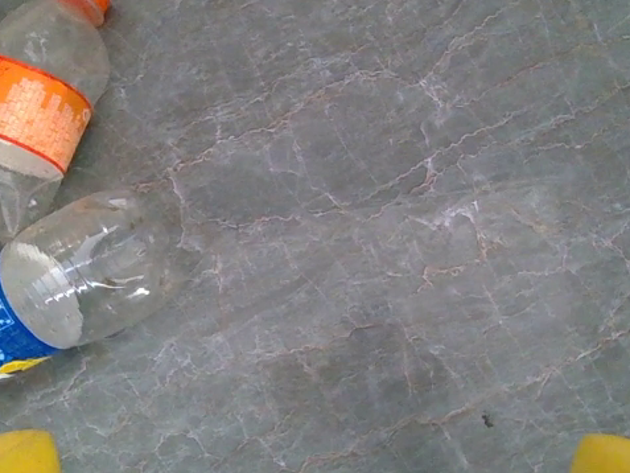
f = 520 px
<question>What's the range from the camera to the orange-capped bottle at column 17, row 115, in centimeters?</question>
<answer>24.8 centimeters.</answer>
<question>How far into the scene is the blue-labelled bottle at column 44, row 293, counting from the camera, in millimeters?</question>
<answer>228 millimeters.</answer>
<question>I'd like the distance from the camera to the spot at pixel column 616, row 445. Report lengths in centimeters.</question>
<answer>8.2 centimeters.</answer>
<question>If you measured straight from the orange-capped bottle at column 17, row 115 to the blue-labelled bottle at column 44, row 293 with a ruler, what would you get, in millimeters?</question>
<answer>88 millimeters.</answer>
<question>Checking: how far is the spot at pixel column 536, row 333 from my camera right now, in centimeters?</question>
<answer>25.2 centimeters.</answer>
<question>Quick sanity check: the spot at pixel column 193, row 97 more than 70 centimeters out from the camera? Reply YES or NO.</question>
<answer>NO.</answer>
